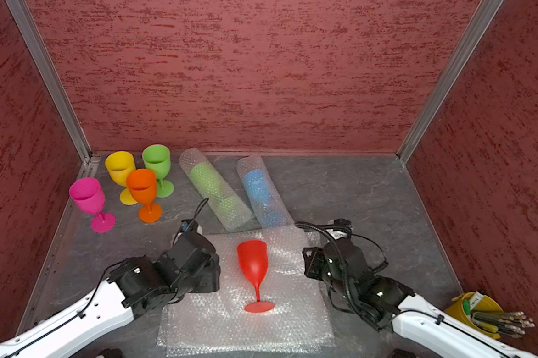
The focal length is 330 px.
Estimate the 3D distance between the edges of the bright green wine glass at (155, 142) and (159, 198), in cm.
20.2
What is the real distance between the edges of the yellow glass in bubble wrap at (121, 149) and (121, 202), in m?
0.196
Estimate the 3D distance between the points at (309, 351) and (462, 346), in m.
0.394
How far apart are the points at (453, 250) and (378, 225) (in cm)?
22.7
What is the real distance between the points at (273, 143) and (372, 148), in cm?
38.0
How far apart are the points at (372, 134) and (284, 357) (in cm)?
81.4
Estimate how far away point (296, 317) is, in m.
0.836
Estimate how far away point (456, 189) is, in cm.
99.1
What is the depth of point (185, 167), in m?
1.108
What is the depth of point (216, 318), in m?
0.830
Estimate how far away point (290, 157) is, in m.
1.230
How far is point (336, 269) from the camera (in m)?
0.631
